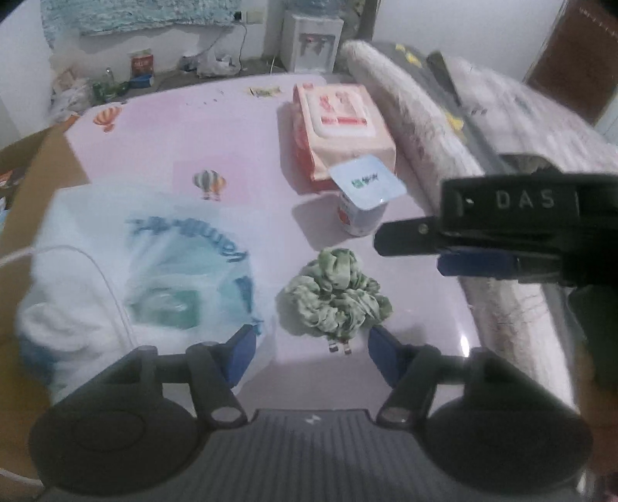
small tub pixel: x=363, y=201
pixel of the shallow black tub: Not in this picture
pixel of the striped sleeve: Not in view
